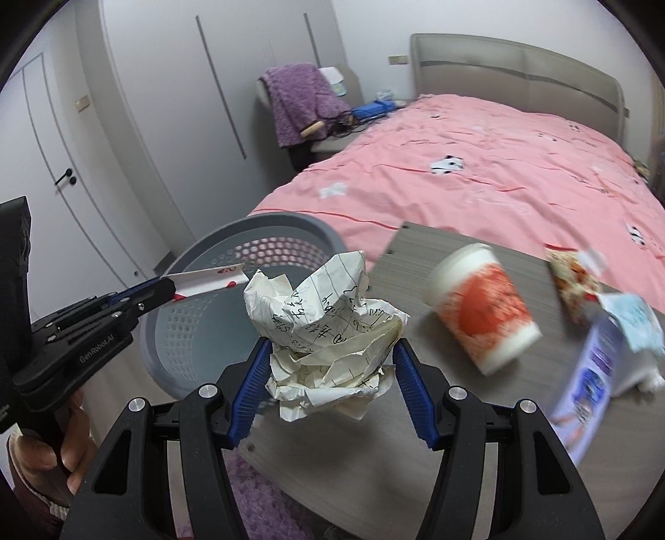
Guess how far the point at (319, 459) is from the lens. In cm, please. 15.0
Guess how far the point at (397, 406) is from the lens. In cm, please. 16.8
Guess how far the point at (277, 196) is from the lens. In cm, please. 66.9
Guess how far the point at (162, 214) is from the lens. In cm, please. 119.0
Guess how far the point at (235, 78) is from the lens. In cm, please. 102.3
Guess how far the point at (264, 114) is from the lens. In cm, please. 128.6
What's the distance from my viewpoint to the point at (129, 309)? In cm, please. 12.1
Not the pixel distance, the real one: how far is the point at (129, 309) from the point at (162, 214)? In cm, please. 141.7
